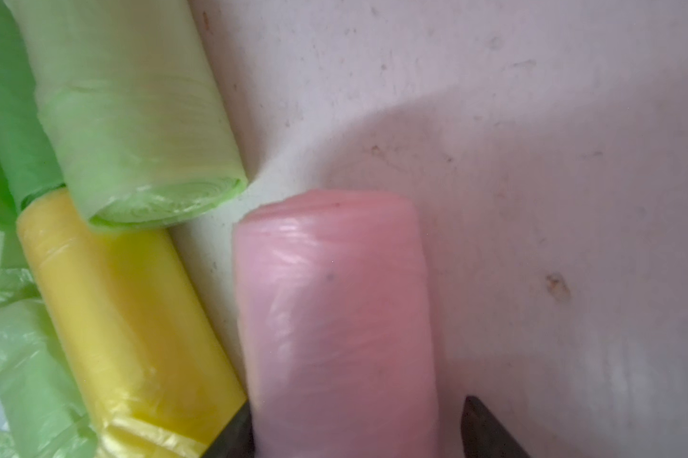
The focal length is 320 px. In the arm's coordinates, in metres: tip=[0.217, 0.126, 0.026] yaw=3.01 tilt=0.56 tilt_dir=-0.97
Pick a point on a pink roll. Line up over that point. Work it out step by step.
Pink roll: pixel (315, 390)
Where the gripper would land: (363, 415)
Offset right in the image ~ -0.002 m
Offset up in the image ~ 0.019 m
Image right, in the arm's axes = (cos(yaw), sin(yaw)) = (cos(3.01), sin(3.01)) = (-0.991, 0.131)
Image up, in the arm's axes = (-sin(yaw), cos(yaw)) = (-0.131, -0.991)
Move = offset right * image right + offset up * image up = -0.002 * (-0.991, 0.131) + 0.019 * (-0.131, -0.991) = (-0.001, -0.019) m
Target = tip + move = (0.217, 0.126) + (-0.001, -0.019) = (0.216, 0.107) m
Length of the move = sqrt((-0.001)**2 + (-0.019)**2) = 0.019 m
Lined up before moving (within 0.02 m)? 0.019 < 0.02, so yes
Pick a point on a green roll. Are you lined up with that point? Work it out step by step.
Green roll: pixel (131, 109)
Where the gripper would land: (363, 415)
Offset right in the image ~ -0.064 m
Offset up in the image ~ 0.083 m
Image right, in the arm's axes = (cos(yaw), sin(yaw)) = (cos(3.01), sin(3.01)) = (-0.991, 0.131)
Image up, in the arm's axes = (-sin(yaw), cos(yaw)) = (-0.131, -0.991)
Move = offset right * image right + offset up * image up = -0.064 * (-0.991, 0.131) + 0.083 * (-0.131, -0.991) = (0.053, -0.091) m
Target = tip + move = (0.217, 0.126) + (0.053, -0.091) = (0.270, 0.035) m
Length of the move = sqrt(0.053**2 + (-0.091)**2) = 0.105 m
Lined up (within 0.02 m)? 0.105 >= 0.02, so no
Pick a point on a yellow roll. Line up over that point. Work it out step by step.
Yellow roll: pixel (153, 372)
Where the gripper would land: (363, 415)
Offset right in the image ~ -0.074 m
Offset up in the image ~ 0.003 m
Image right, in the arm's axes = (cos(yaw), sin(yaw)) = (cos(3.01), sin(3.01)) = (-0.991, 0.131)
Image up, in the arm's axes = (-sin(yaw), cos(yaw)) = (-0.131, -0.991)
Move = offset right * image right + offset up * image up = -0.074 * (-0.991, 0.131) + 0.003 * (-0.131, -0.991) = (0.073, -0.013) m
Target = tip + move = (0.217, 0.126) + (0.073, -0.013) = (0.290, 0.113) m
Length of the move = sqrt(0.073**2 + (-0.013)**2) = 0.074 m
Lined up before moving (within 0.02 m)? 0.074 >= 0.02, so no
